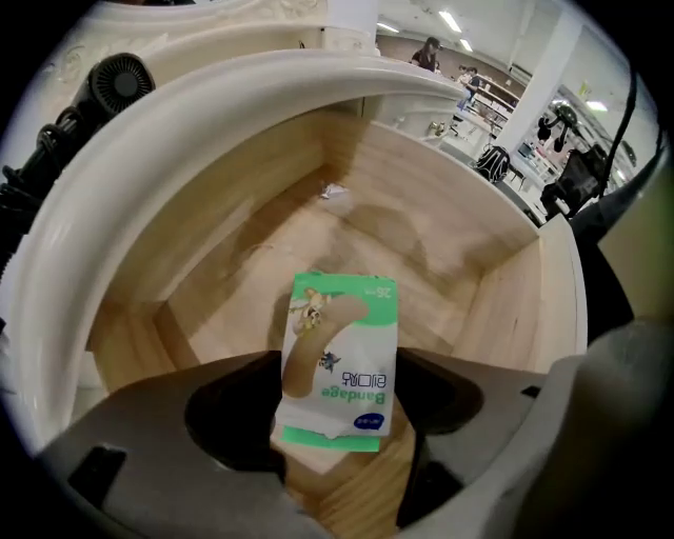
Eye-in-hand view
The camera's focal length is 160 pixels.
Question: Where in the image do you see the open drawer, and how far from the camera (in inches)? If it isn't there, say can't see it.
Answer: 263,262, 5.6 inches

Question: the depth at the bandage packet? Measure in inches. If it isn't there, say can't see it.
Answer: 3.0 inches

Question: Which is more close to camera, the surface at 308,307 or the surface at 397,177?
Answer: The surface at 308,307

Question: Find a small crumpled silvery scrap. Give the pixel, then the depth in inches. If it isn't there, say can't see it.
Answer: 336,193, 6.8 inches

